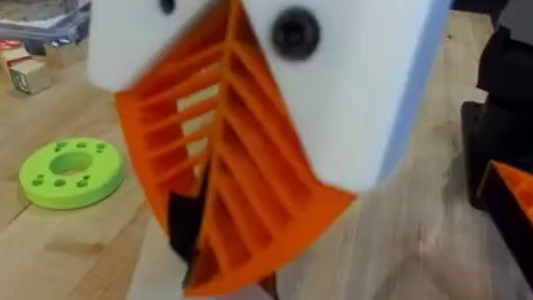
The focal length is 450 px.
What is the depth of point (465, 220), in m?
0.410
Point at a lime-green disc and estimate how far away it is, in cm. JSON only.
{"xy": [71, 172], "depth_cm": 43.3}
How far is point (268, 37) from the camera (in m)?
0.110
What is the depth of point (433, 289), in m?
0.348
